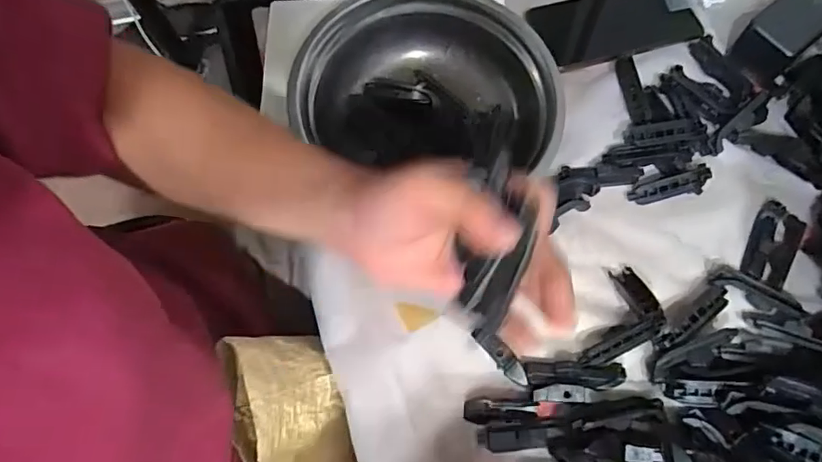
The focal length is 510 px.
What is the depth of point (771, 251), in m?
0.428
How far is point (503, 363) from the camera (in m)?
0.369
